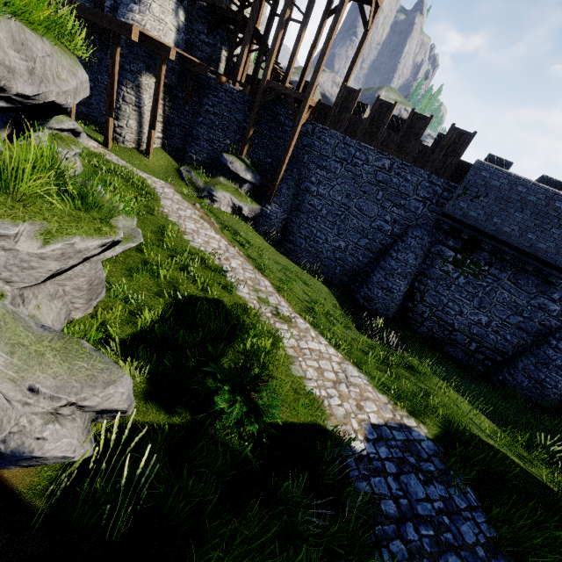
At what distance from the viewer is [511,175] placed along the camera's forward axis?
12.3m

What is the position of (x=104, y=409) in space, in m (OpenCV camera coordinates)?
(-2.04, 1.49, 3.25)

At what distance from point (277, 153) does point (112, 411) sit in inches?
686

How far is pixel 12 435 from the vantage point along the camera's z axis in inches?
93.0

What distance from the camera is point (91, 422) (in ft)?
12.3

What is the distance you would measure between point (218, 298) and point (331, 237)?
1137 centimetres

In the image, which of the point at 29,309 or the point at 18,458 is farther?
the point at 29,309

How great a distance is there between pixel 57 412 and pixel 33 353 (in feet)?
2.09

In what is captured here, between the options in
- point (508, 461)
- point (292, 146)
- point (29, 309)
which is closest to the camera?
point (29, 309)

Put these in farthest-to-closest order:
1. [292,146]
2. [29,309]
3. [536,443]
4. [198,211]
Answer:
[292,146] > [198,211] > [536,443] > [29,309]

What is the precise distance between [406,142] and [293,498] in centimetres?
1569

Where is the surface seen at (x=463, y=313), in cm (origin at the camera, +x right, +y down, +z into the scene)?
(974, 176, 1502)

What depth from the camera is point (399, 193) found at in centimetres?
1505

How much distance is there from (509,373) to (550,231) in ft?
22.5

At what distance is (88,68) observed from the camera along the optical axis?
1817 cm

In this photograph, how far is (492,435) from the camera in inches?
312

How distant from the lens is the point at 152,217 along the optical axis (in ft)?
33.7

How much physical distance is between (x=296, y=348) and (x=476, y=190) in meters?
11.9

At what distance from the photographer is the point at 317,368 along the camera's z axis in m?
7.06

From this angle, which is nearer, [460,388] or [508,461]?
[508,461]

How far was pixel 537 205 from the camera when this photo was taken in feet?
39.8

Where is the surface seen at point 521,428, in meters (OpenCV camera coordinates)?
(8.01, 4.93, 9.37)

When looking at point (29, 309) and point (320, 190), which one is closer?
point (29, 309)
